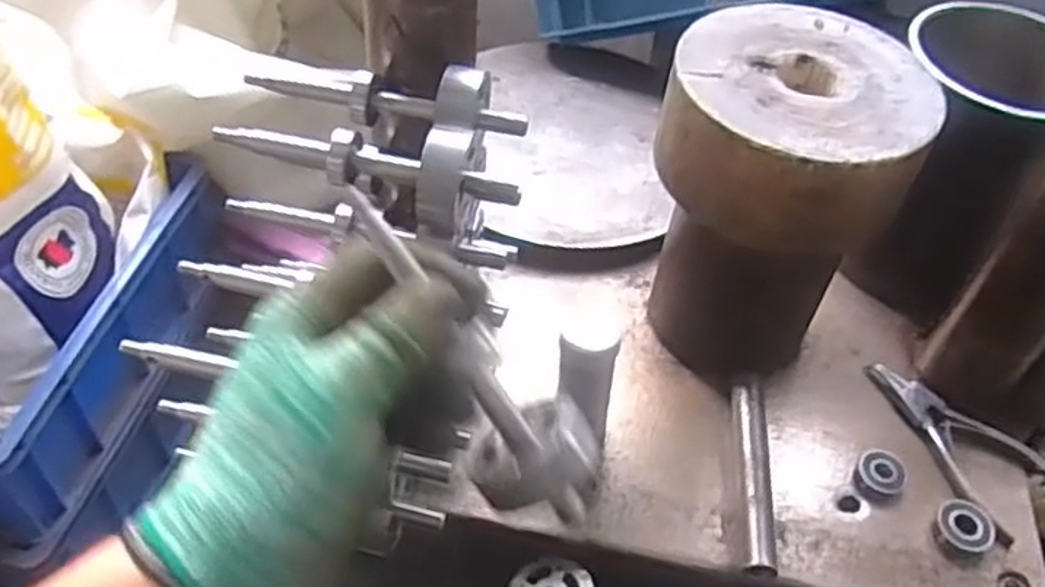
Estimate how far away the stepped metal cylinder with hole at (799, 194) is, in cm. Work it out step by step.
Opposite edges: (770, 2), (770, 373)
Actual size: about 23.7 cm
Size in pixels = 373 - 2 = 371 px
Focal length: about 900 px
Distance = focal length * actual size / size in pixels = 900 * 23.7 / 371 = 57.5 cm
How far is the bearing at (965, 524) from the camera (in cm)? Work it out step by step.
Opposite edges: (934, 531), (996, 531)
Actual size: about 3.8 cm
Size in pixels = 996 - 934 = 62 px
Distance = focal length * actual size / size in pixels = 900 * 3.8 / 62 = 55.2 cm
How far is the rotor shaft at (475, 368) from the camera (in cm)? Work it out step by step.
Opposite edges: (358, 189), (578, 522)
Actual size: about 15.7 cm
Size in pixels = sqrt((578 - 358)^2 + (522 - 189)^2) = 399 px
Distance = focal length * actual size / size in pixels = 900 * 15.7 / 399 = 35.4 cm
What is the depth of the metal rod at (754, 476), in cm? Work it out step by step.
Opposite edges: (745, 376), (763, 575)
Actual size: about 12.7 cm
Size in pixels = sqrt((763 - 745)^2 + (575 - 376)^2) = 200 px
Distance = focal length * actual size / size in pixels = 900 * 12.7 / 200 = 57.1 cm
